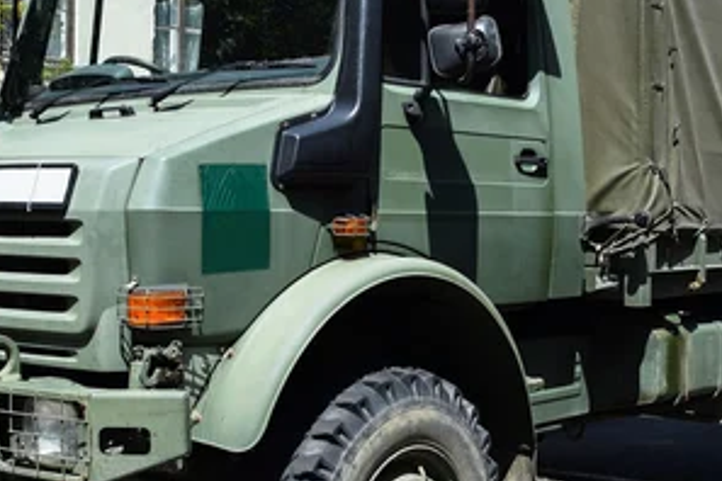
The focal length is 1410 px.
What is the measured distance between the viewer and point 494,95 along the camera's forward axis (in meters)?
5.34

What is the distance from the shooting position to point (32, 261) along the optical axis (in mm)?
4268

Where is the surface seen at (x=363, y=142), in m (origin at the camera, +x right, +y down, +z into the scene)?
(0.01, -0.33, 4.66)

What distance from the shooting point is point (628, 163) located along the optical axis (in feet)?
19.1

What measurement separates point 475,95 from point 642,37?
1020 millimetres

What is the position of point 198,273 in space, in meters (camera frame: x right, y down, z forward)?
(-0.49, 0.10, 4.25)

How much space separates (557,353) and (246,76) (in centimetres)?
183

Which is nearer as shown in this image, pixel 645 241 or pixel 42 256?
pixel 42 256

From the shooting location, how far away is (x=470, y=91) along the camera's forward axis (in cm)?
522

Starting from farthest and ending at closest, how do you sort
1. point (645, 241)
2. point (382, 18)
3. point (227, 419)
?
point (645, 241) → point (382, 18) → point (227, 419)

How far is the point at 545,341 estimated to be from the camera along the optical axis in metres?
5.74

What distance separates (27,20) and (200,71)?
45.1 inches

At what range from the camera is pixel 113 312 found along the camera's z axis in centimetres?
412

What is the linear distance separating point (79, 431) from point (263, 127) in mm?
1154

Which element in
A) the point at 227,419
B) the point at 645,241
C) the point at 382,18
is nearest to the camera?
the point at 227,419

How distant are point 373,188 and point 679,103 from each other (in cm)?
191

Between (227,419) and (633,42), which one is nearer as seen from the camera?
(227,419)

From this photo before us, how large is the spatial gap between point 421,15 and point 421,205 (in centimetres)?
66

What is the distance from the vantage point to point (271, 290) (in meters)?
4.46

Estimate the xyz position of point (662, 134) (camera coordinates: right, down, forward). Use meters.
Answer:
(1.27, -0.44, 5.89)

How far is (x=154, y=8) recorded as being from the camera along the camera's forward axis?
5382 millimetres

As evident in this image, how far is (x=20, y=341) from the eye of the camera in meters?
4.30

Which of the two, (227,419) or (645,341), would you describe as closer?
(227,419)
